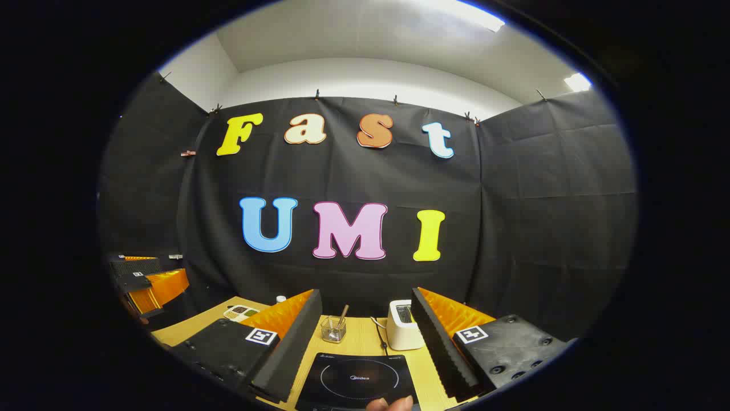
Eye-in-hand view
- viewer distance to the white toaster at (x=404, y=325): 451 mm
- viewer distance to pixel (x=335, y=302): 853 mm
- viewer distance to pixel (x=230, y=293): 761 mm
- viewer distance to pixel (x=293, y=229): 877 mm
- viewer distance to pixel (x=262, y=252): 843 mm
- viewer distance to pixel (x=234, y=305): 626 mm
